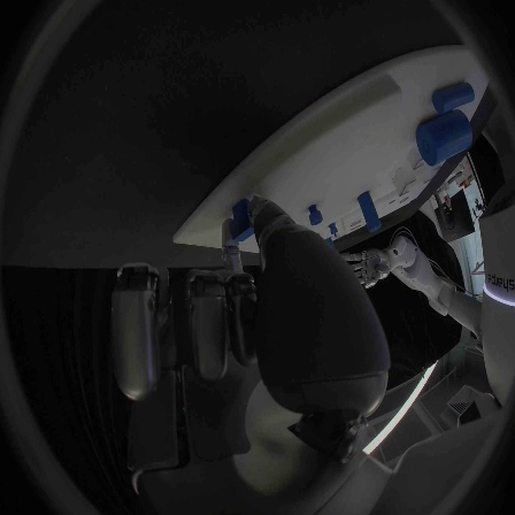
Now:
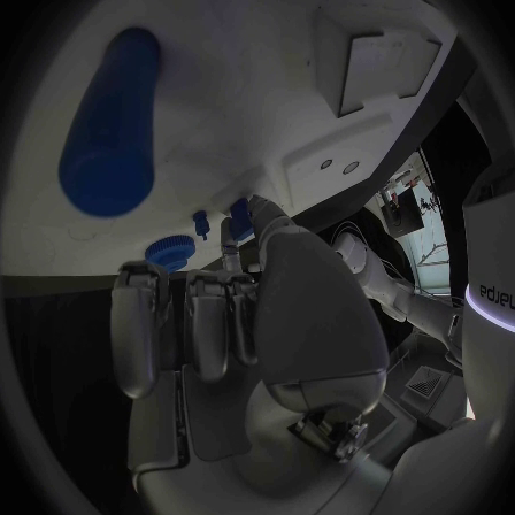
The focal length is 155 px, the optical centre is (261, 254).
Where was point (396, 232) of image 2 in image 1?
[449, 236]
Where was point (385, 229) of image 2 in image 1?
[439, 233]
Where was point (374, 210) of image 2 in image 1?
[428, 214]
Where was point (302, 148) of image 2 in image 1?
[382, 197]
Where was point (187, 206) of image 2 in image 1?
[332, 220]
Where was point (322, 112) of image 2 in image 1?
[392, 186]
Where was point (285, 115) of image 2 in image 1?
[380, 191]
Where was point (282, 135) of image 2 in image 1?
[377, 196]
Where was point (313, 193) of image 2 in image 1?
[382, 212]
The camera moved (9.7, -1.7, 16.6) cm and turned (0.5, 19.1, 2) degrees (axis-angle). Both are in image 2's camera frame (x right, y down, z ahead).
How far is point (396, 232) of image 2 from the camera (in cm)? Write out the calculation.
Same point in image 1: (449, 236)
Lens distortion: too large to triangulate
Estimated depth ≈ 128.4 cm
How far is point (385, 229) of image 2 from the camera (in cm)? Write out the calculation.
Same point in image 1: (439, 233)
Lens distortion: too large to triangulate
Estimated depth ≈ 122.7 cm
